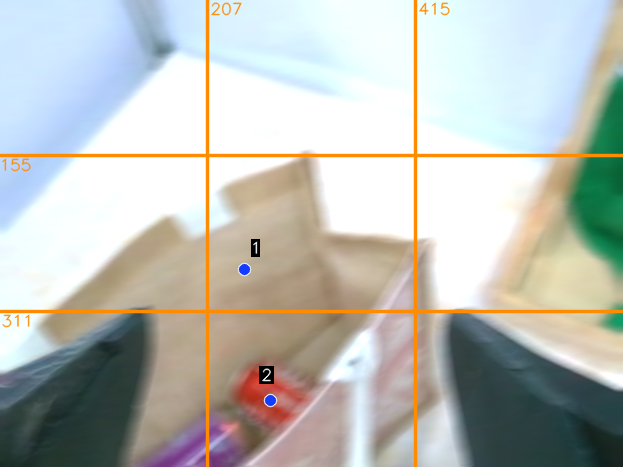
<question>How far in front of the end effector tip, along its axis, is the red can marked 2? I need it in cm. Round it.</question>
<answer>15</answer>
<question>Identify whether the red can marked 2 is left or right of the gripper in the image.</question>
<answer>left</answer>
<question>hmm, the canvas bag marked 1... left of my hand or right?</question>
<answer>left</answer>
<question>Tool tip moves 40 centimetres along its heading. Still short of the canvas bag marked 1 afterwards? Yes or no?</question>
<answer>No.</answer>
